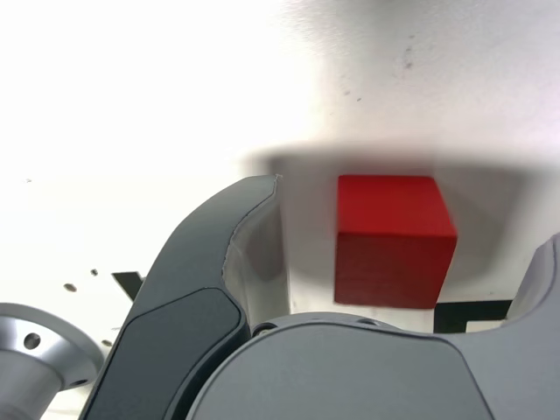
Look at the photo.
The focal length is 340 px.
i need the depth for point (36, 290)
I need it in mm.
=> 241
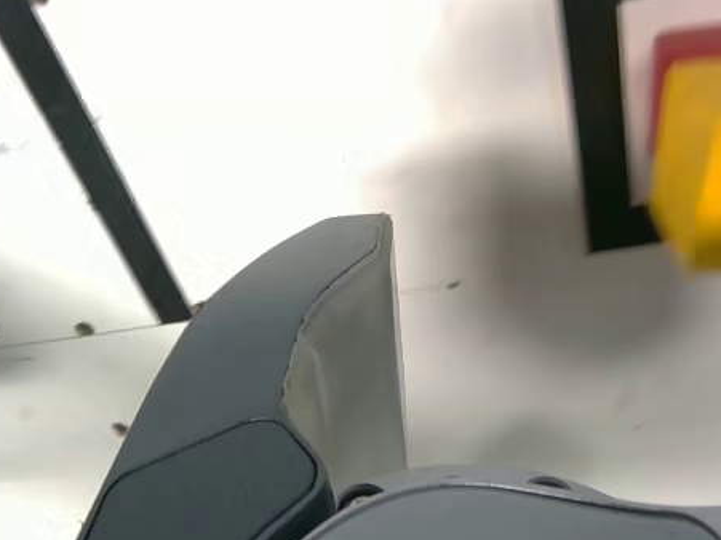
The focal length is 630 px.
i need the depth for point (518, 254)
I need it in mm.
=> 240
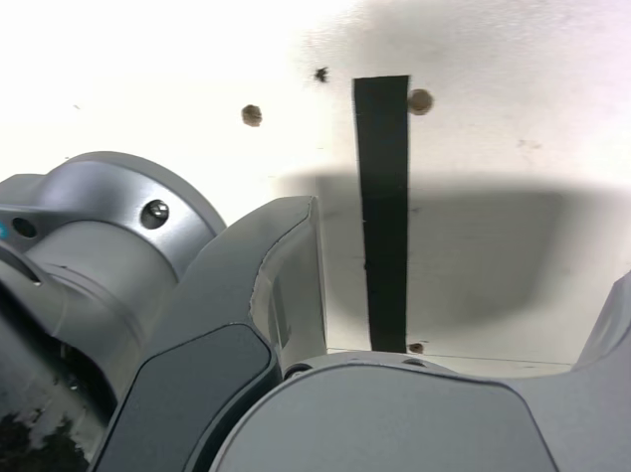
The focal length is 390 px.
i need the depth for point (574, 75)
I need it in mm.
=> 127
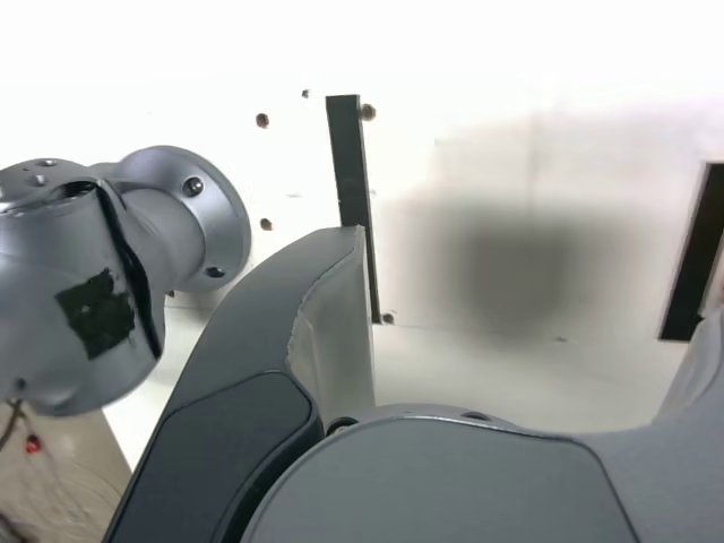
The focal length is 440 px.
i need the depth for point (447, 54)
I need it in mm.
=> 219
